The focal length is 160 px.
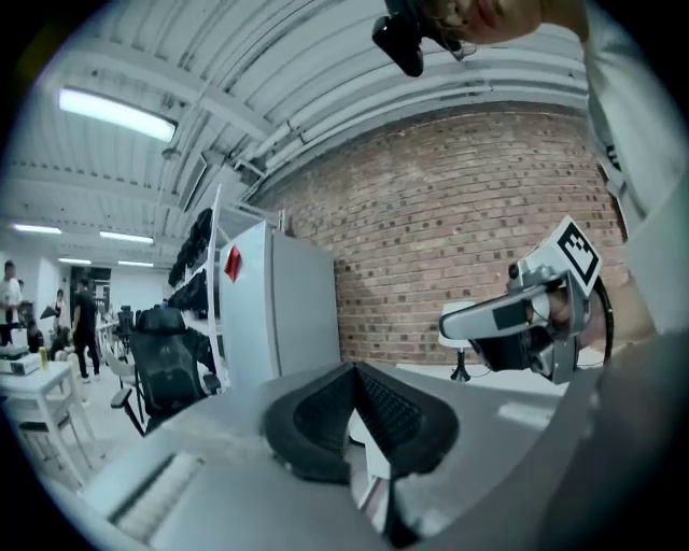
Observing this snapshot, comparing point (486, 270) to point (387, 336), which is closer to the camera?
point (486, 270)

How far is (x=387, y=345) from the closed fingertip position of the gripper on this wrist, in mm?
947

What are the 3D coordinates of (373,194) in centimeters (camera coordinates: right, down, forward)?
(18.0, -57.8, 103.7)

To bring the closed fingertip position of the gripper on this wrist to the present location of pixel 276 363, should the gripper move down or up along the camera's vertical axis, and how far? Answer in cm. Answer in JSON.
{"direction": "down", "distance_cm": 30.4}

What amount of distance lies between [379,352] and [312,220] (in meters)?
1.116

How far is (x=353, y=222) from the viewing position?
1099mm

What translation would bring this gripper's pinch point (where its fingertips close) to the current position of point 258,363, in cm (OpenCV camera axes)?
(-39.2, 31.9, 50.3)

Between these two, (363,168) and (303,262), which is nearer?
(303,262)

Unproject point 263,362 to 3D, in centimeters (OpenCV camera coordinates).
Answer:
(-35.2, 35.4, 59.6)

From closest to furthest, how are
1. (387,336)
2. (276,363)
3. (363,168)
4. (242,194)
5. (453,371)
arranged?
(276,363) → (453,371) → (387,336) → (363,168) → (242,194)

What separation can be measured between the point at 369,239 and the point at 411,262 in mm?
308

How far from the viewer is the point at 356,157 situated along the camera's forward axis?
1112mm

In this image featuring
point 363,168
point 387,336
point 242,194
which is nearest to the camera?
point 387,336

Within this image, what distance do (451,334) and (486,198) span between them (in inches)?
40.60

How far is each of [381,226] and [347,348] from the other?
0.851 metres

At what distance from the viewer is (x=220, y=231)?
897 millimetres

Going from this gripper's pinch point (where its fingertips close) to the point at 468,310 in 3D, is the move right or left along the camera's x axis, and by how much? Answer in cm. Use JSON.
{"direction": "right", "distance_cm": 9.9}

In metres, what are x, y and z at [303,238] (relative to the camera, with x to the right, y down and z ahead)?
(-0.369, -0.337, 1.323)

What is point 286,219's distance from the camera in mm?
1443

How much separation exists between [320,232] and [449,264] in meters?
0.926

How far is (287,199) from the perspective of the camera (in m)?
1.463

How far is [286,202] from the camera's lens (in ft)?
4.806

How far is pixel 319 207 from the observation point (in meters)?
1.260

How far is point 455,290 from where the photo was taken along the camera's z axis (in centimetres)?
78.4

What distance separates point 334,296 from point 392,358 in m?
0.540

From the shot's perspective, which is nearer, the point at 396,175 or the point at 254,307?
the point at 254,307

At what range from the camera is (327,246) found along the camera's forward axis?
1194 mm
